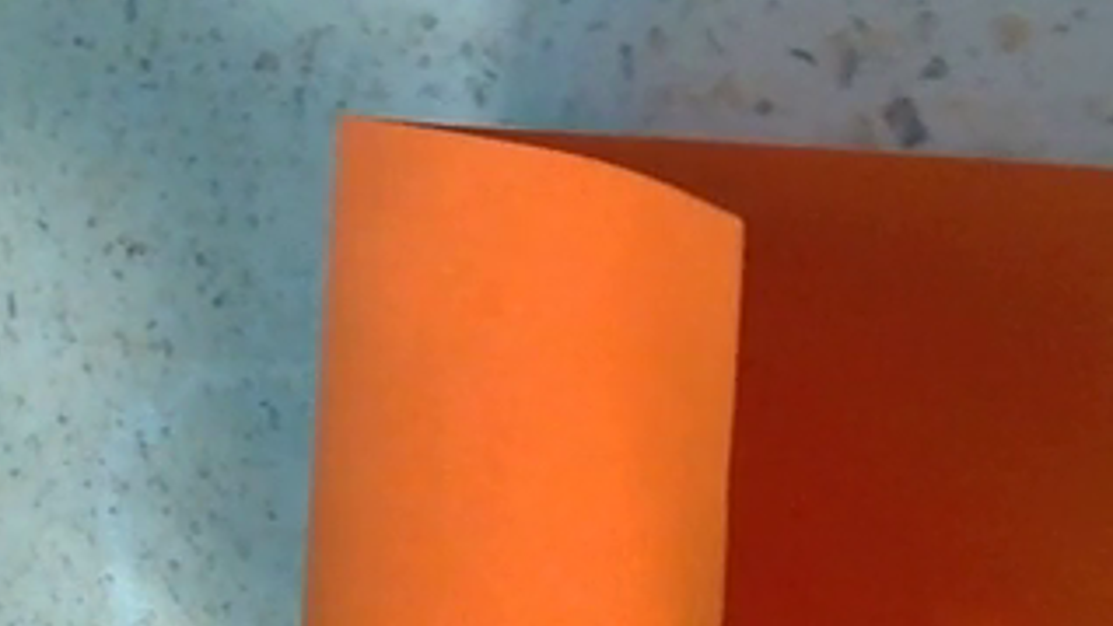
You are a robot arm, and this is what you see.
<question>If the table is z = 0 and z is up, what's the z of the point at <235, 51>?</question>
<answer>0.0 cm</answer>
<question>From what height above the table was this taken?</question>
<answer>10.0 cm</answer>
